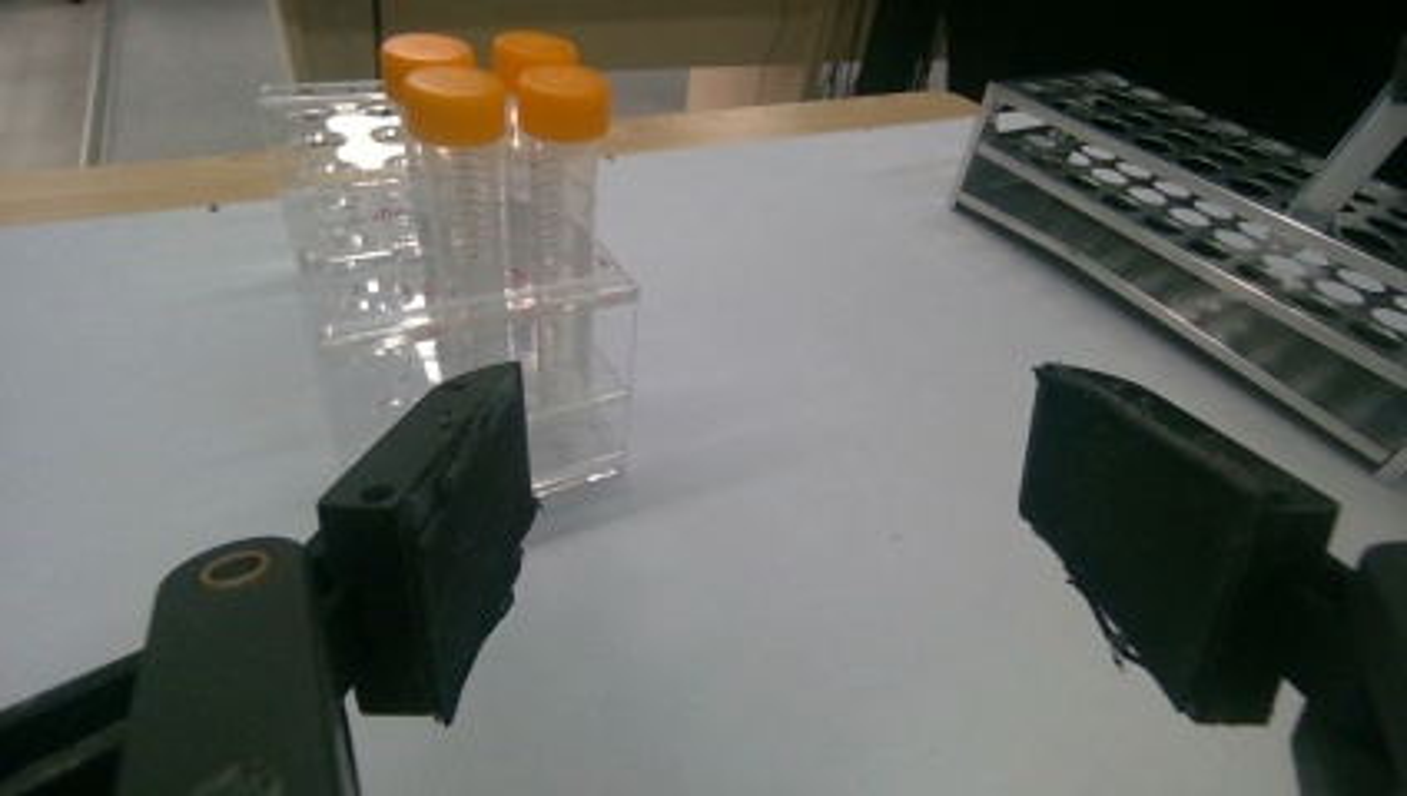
I'm curious, is the orange cap at (452, 91) wider than 8 mm? (Y/N) -> Y
Should the orange cap at (452, 91) be slid right or left to be centred horizontally, assuming the camera doesn't move? -> Right
Which horizontal direction must the orange-capped tube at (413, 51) itself travel to be centred in the picture? -> Right
